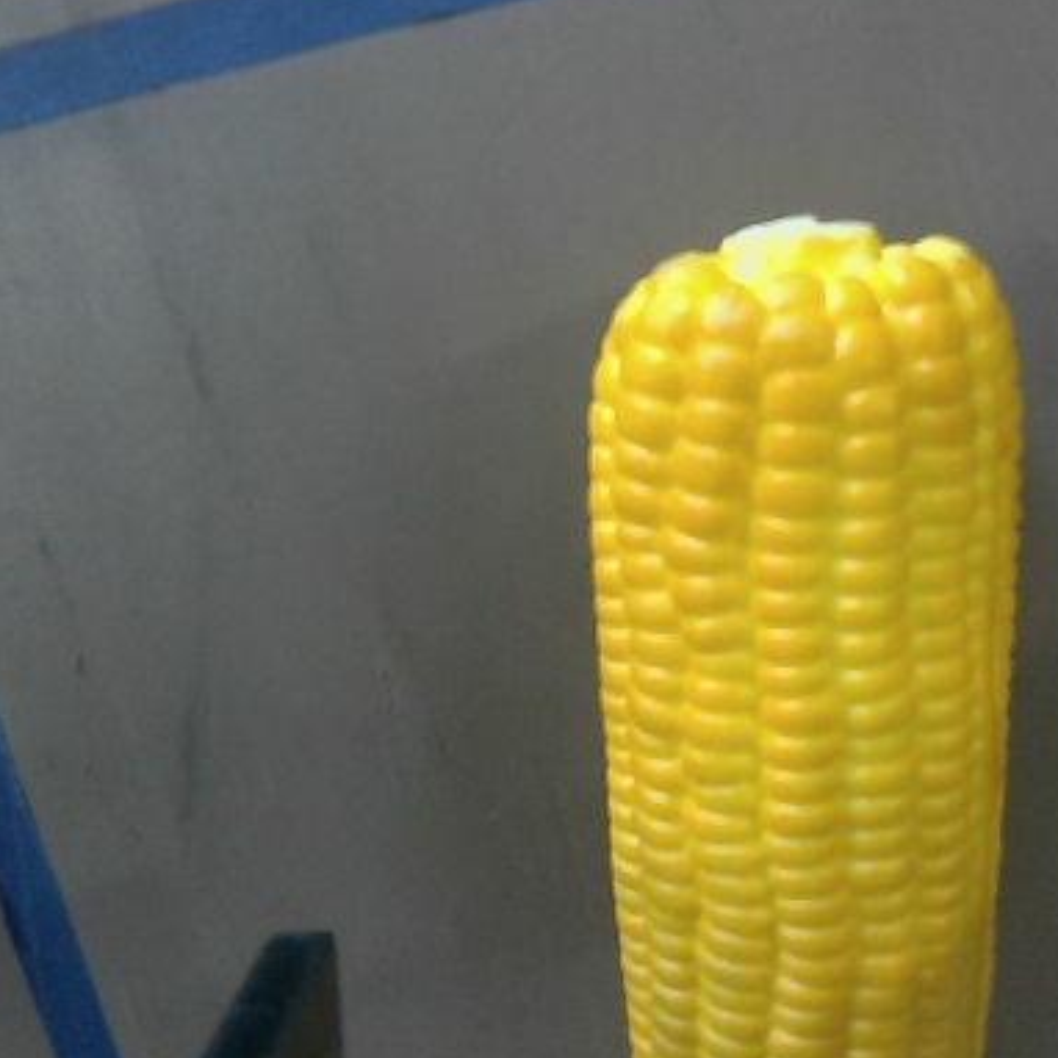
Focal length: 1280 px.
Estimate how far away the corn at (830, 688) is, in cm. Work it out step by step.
Real span ≈ 4.7 cm
Endpoints: (599, 688), (1009, 688)
Span in pixels = 1009 - 599 = 410 px
Distance from the camera = focal length · real span / span in pixels = 1280 · 4.7 / 410 = 14.7 cm
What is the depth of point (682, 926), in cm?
14.7
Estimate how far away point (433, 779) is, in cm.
18.8
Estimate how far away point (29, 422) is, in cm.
17.7
